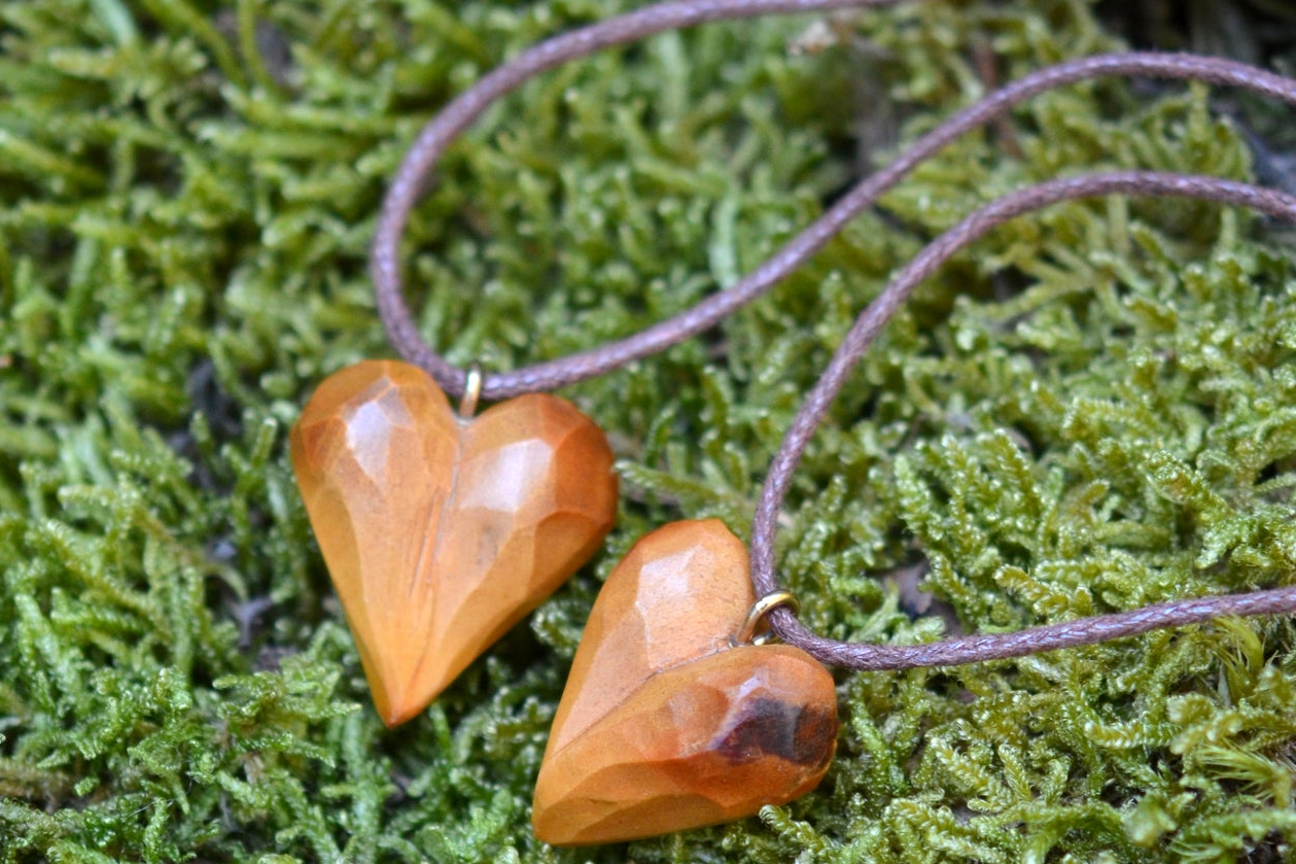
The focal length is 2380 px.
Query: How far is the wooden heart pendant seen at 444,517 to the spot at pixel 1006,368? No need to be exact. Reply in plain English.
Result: The wooden heart pendant seen at 444,517 and the spot at pixel 1006,368 are 4 centimeters apart.
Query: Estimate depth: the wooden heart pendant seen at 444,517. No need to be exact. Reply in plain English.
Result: The depth of the wooden heart pendant seen at 444,517 is 17 centimeters.
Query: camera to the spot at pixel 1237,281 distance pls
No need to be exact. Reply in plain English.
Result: The camera is separated from the spot at pixel 1237,281 by 17 centimeters.
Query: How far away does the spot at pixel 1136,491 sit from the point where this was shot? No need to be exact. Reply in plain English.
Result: The z-distance from the camera to the spot at pixel 1136,491 is 17 centimeters.
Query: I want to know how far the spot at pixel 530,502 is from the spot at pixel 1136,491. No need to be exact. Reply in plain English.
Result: The distance from the spot at pixel 530,502 to the spot at pixel 1136,491 is 4 centimeters.
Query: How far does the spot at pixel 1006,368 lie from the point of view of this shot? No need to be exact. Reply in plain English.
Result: The estimated depth of the spot at pixel 1006,368 from the camera is 18 centimeters.
